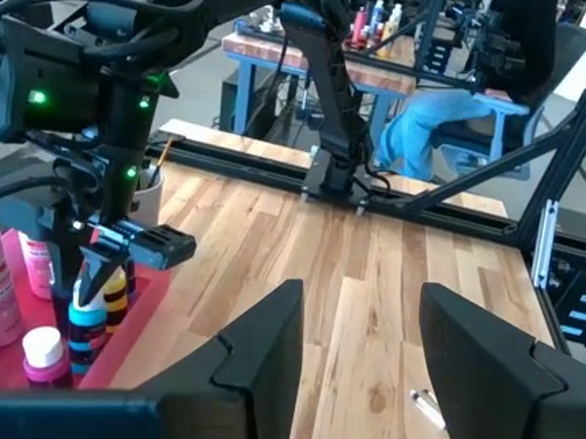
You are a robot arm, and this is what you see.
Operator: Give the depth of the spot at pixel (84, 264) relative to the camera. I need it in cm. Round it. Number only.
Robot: 40
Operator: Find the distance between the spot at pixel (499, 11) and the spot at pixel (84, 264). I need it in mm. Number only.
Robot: 1800
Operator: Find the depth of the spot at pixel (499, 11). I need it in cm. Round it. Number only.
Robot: 165
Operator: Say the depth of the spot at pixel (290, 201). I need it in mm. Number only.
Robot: 812
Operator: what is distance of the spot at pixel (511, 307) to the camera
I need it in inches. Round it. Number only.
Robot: 26
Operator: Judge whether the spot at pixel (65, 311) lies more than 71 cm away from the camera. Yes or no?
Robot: No
